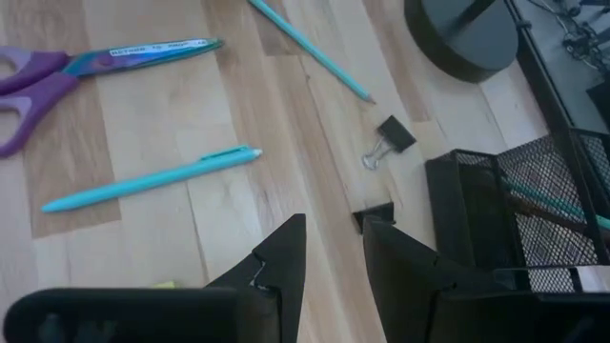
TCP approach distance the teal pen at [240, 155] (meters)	0.126
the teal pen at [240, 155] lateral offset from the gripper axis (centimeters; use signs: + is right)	-5.9
